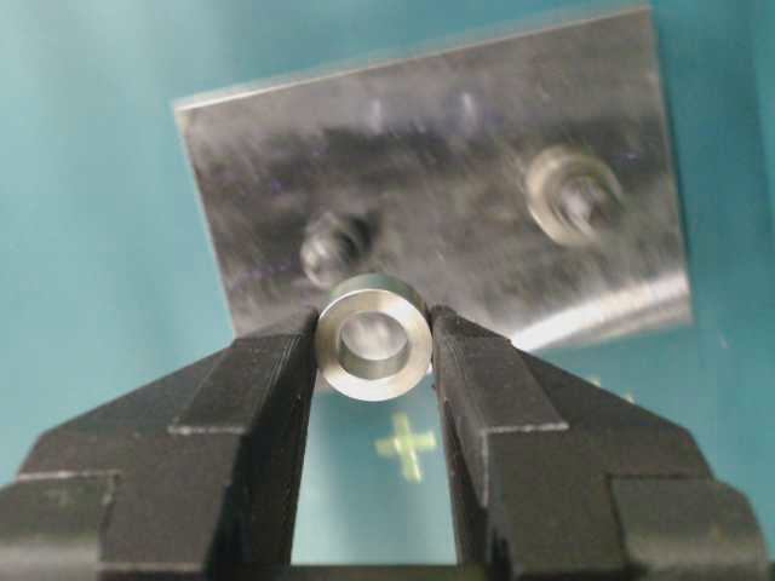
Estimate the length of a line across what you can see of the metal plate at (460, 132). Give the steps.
Physical size ≈ 14.6 cm
Edges: (215, 255), (671, 163)
Apparent size = √((671 - 215)² + (255 - 163)²) = 465 px
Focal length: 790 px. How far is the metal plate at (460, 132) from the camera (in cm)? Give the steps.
Depth = focal length × physical size / apparent size = 790 × 14.6 / 465 = 24.8 cm
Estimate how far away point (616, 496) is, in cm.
7.9
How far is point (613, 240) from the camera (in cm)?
24.8
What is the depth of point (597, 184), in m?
0.21
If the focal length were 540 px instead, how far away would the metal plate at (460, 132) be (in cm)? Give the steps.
Depth = focal length × physical size / apparent size = 540 × 14.6 / 465 = 17.0 cm
